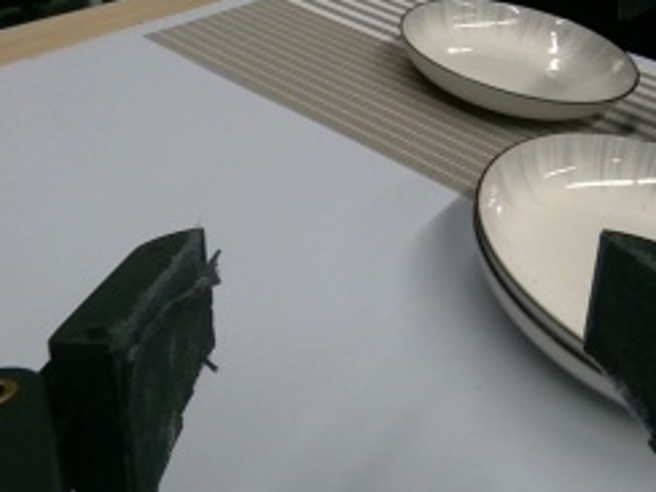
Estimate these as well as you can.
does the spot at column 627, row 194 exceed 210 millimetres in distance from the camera yes
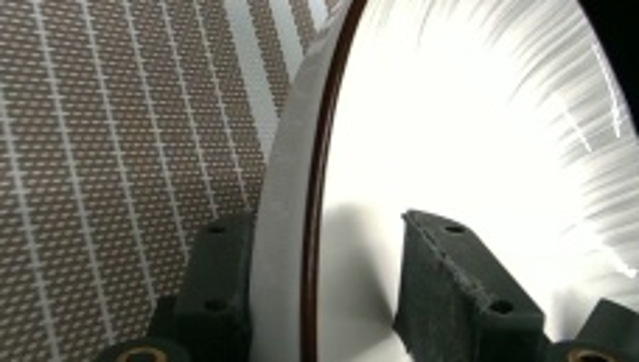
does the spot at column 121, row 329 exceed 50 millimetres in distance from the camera yes
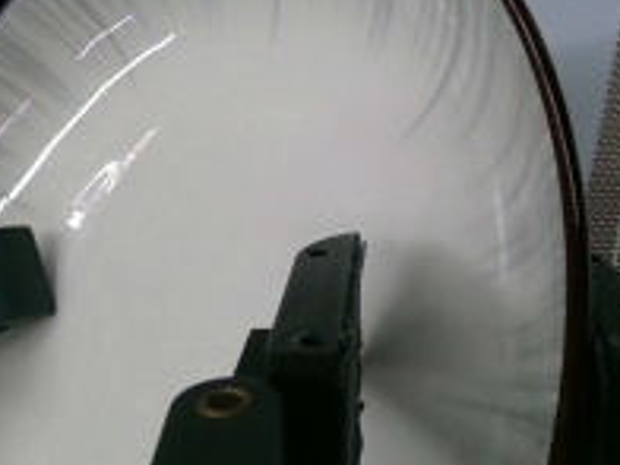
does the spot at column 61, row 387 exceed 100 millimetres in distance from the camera yes
